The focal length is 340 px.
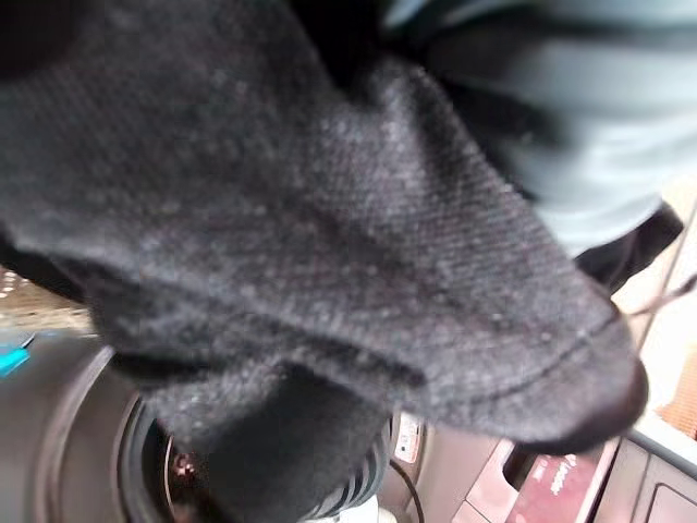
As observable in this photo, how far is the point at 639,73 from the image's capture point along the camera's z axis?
52 mm

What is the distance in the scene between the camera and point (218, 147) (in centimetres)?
6.0

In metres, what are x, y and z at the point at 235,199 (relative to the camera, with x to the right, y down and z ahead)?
(-0.022, -0.015, 0.062)

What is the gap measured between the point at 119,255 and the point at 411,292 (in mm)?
52

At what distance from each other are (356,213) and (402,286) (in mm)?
16

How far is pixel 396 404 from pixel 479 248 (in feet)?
0.113

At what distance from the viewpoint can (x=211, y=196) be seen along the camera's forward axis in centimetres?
6.1

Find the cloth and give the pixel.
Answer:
[328,251]

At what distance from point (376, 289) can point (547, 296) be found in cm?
3.5

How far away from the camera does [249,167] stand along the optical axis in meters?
0.061

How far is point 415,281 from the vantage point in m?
0.066

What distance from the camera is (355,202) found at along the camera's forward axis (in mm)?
63

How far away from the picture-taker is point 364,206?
63 millimetres

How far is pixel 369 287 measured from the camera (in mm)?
64

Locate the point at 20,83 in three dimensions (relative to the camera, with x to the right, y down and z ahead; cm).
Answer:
(-6.1, -3.6, 6.1)
